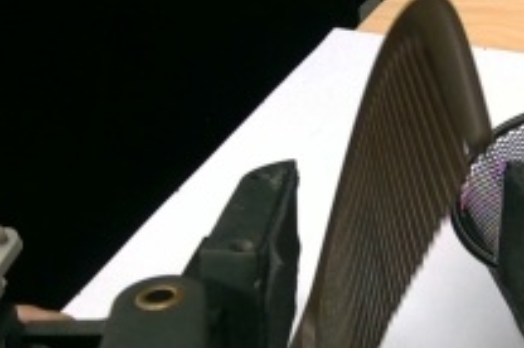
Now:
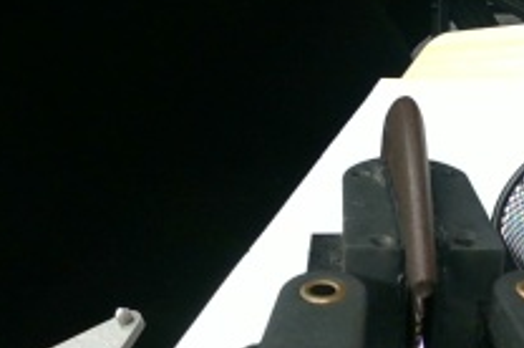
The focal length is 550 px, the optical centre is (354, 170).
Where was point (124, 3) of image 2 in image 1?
out of view
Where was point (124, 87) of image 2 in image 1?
out of view
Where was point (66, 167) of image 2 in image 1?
out of view
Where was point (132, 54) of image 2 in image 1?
out of view
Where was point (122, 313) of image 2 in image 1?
moved
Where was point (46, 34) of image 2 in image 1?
out of view
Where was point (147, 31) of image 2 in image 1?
out of view
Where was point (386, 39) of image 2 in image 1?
out of view
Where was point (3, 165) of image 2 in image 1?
out of view
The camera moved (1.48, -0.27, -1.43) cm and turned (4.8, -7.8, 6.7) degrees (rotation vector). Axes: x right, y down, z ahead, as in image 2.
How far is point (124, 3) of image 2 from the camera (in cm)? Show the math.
Same point in image 1: out of view, so can't triangulate
Depth by eye ≈ 111.6 cm
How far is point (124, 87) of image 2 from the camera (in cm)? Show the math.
Same point in image 1: out of view, so can't triangulate
Depth by eye ≈ 113.8 cm
